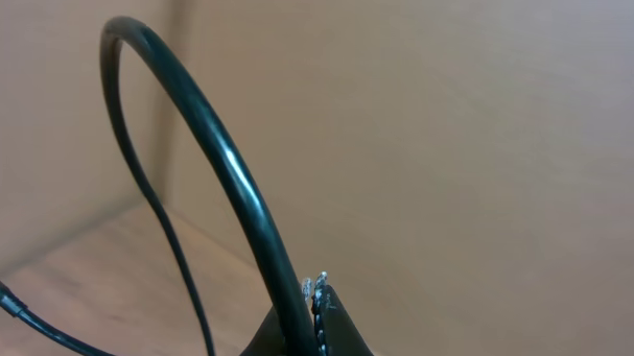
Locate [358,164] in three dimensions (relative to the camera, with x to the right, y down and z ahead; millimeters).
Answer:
(68, -22, 556)

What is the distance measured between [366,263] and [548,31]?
1.439ft

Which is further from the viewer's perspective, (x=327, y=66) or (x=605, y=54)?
(x=327, y=66)

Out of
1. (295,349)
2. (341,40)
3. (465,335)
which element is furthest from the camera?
(465,335)

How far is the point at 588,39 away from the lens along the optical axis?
0.383 meters

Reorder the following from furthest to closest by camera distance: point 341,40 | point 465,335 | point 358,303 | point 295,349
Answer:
point 358,303
point 465,335
point 341,40
point 295,349

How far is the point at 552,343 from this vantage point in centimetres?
52.8

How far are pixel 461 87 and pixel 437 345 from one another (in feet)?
1.530

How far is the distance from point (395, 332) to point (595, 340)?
12.24 inches

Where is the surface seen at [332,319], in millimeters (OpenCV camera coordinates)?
(3, 30, 71)

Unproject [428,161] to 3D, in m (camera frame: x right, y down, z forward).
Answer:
(0.165, -0.025, 0.504)

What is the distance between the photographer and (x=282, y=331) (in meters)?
0.064

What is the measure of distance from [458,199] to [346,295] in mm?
304

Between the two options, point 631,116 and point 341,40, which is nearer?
point 631,116

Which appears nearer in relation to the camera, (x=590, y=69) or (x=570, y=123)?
(x=590, y=69)

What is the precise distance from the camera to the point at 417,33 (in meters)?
0.458

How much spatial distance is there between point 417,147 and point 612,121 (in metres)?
0.226

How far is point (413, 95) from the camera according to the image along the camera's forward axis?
484 millimetres

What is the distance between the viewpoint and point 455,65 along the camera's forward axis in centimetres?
44.8

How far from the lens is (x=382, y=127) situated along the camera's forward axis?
0.518 m

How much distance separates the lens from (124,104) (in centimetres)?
66.1

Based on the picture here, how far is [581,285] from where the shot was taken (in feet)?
1.563

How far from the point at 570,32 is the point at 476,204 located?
23.8 centimetres
